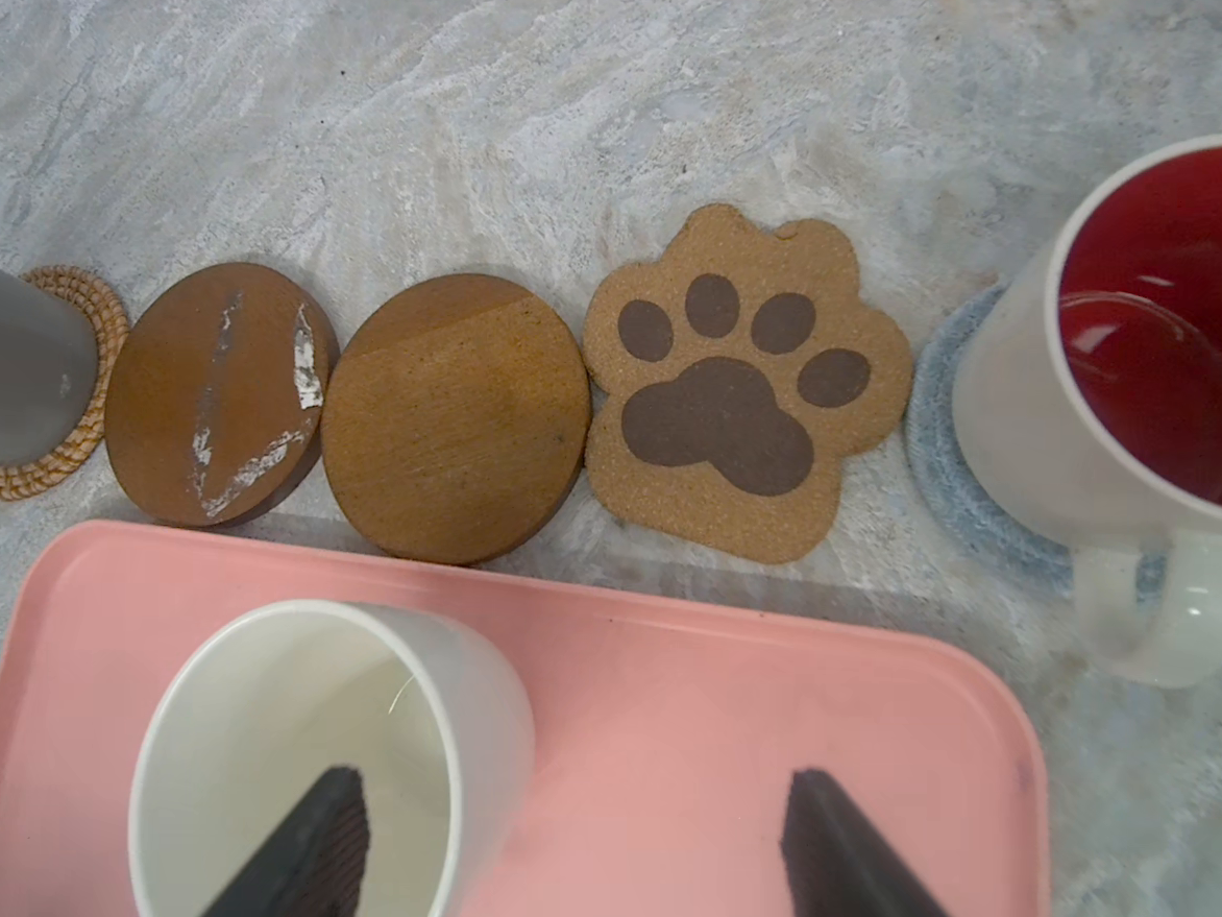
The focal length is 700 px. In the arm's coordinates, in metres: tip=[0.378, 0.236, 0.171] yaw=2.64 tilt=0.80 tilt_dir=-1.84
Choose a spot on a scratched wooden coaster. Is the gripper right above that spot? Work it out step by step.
Scratched wooden coaster: pixel (226, 362)
Spot straight below the gripper: (671, 709)
Offset right in the picture ≈ -0.180 m
Offset up in the picture ≈ 0.128 m
Picture right, in the arm's axes = (cos(yaw), sin(yaw)) = (cos(2.64), sin(2.64)) = (-0.877, 0.481)
Picture up, in the arm's axes = (-sin(yaw), cos(yaw)) = (-0.481, -0.877)
Move = offset right × picture right + offset up × picture up = -0.180 × (-0.877, 0.481) + 0.128 × (-0.481, -0.877) = (0.096, -0.199) m
Goal = tip + move = (0.378, 0.236) + (0.096, -0.199) = (0.474, 0.037) m
Distance to move = √(0.096² + (-0.199)²) = 0.221 m
Lined up (within 0.02 m)? 0.221 ≥ 0.02, so no
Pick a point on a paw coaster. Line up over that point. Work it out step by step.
Paw coaster: pixel (748, 366)
Spot straight below the gripper: (671, 709)
Offset right in the picture ≈ 0.034 m
Offset up in the picture ≈ 0.109 m
Picture right, in the arm's axes = (cos(yaw), sin(yaw)) = (cos(2.64), sin(2.64)) = (-0.877, 0.481)
Picture up, in the arm's axes = (-sin(yaw), cos(yaw)) = (-0.481, -0.877)
Move = offset right × picture right + offset up × picture up = 0.034 × (-0.877, 0.481) + 0.109 × (-0.481, -0.877) = (-0.082, -0.079) m
Goal = tip + move = (0.378, 0.236) + (-0.082, -0.079) = (0.296, 0.157) m
Distance to move = √((-0.082)² + (-0.079)²) = 0.114 m
Already lined up (within 0.02 m)? 0.114 ≥ 0.02, so no
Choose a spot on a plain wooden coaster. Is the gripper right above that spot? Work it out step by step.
Plain wooden coaster: pixel (463, 392)
Spot straight below the gripper: (671, 709)
Offset right in the picture ≈ -0.073 m
Offset up in the picture ≈ 0.107 m
Picture right, in the arm's axes = (cos(yaw), sin(yaw)) = (cos(2.64), sin(2.64)) = (-0.877, 0.481)
Picture up, in the arm's axes = (-sin(yaw), cos(yaw)) = (-0.481, -0.877)
Move = offset right × picture right + offset up × picture up = -0.073 × (-0.877, 0.481) + 0.107 × (-0.481, -0.877) = (0.013, -0.129) m
Goal = tip + move = (0.378, 0.236) + (0.013, -0.129) = (0.391, 0.107) m
Distance to move = √(0.013² + (-0.129)²) = 0.130 m
Lined up (within 0.02 m)? 0.130 ≥ 0.02, so no
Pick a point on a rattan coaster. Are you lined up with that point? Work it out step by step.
Rattan coaster: pixel (74, 284)
Spot straight below the gripper: (671, 709)
Offset right in the picture ≈ -0.276 m
Offset up in the picture ≈ 0.177 m
Picture right, in the arm's axes = (cos(yaw), sin(yaw)) = (cos(2.64), sin(2.64)) = (-0.877, 0.481)
Picture up, in the arm's axes = (-sin(yaw), cos(yaw)) = (-0.481, -0.877)
Move = offset right × picture right + offset up × picture up = -0.276 × (-0.877, 0.481) + 0.177 × (-0.481, -0.877) = (0.157, -0.288) m
Goal = tip + move = (0.378, 0.236) + (0.157, -0.288) = (0.535, -0.052) m
Distance to move = √(0.157² + (-0.288)²) = 0.328 m
Lined up (within 0.02 m)? 0.328 ≥ 0.02, so no
